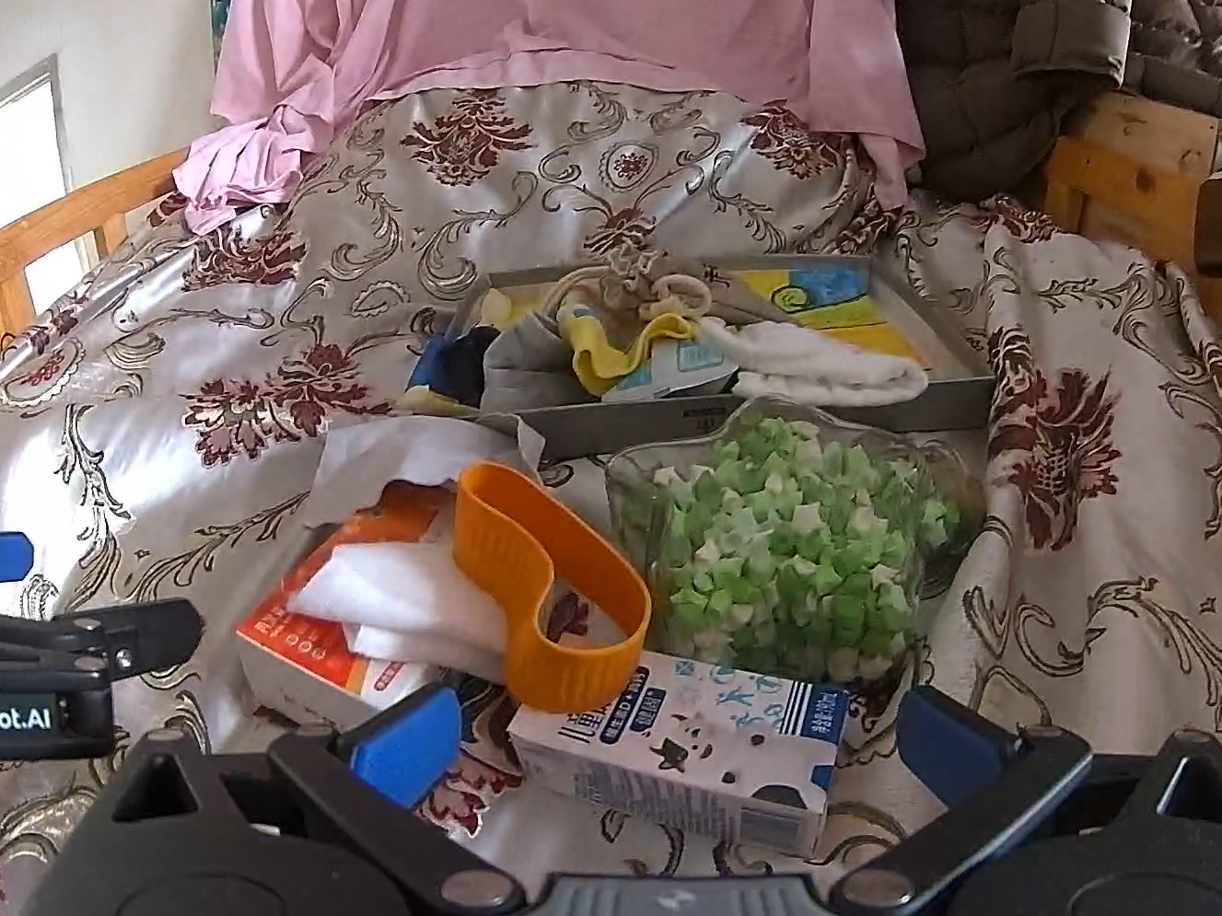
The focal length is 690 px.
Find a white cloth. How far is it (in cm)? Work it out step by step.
Position in the image: (790, 361)
Edge pixels: (722, 354), (927, 380)
Span in the image = sqrt((927 - 722)^2 + (380 - 354)^2) = 207 px
Real span ≈ 10.9 cm
Distance = focal length * real span / span in the image = 690 * 10.9 / 207 = 36.3 cm
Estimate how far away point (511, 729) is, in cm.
22.4
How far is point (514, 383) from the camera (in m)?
0.384
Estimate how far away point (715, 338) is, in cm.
35.8
